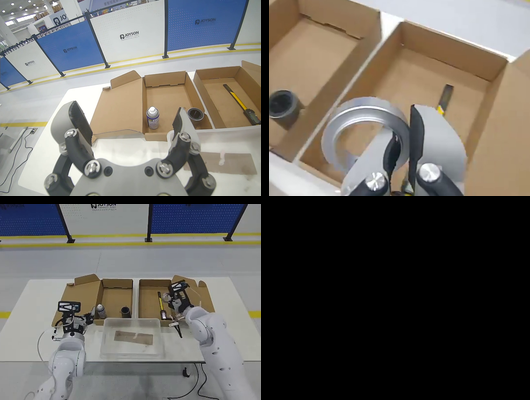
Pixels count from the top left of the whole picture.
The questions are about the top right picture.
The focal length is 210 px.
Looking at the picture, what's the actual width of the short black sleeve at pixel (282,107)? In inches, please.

2.2 in

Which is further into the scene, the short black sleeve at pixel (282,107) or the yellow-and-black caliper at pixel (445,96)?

the yellow-and-black caliper

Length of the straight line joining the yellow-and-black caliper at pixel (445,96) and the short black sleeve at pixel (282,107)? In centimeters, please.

28.4 cm

